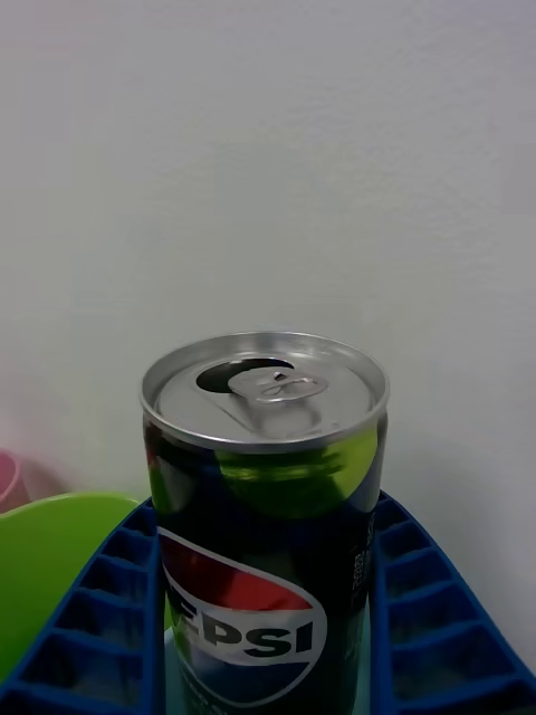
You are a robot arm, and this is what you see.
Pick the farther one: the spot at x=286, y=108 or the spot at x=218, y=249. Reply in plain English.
The spot at x=218, y=249 is further away.
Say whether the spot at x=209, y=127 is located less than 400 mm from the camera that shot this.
yes
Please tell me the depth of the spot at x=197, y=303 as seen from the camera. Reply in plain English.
I'd estimate 225 mm.
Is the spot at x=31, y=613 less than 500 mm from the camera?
yes
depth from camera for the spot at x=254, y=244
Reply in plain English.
Depth: 197 mm.
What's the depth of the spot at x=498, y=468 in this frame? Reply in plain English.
177 mm or so.
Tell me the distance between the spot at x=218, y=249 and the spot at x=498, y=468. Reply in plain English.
About 154 mm apart.
